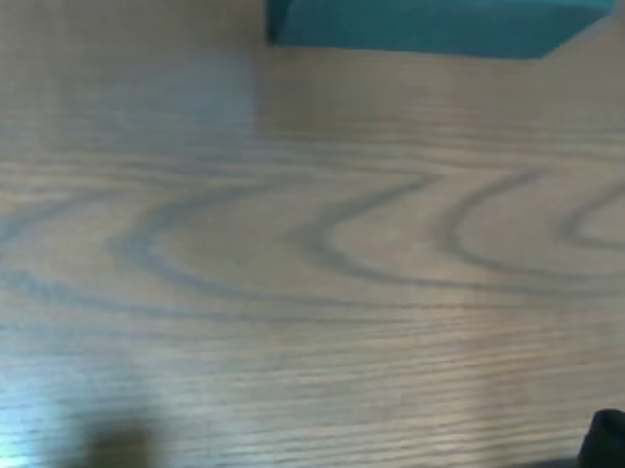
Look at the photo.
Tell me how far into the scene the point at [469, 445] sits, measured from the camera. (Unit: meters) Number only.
0.43
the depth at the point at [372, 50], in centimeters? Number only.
45
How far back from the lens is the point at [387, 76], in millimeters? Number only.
450
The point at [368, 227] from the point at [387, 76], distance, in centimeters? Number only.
11
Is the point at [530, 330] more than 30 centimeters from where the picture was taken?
Yes
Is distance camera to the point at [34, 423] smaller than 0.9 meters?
Yes
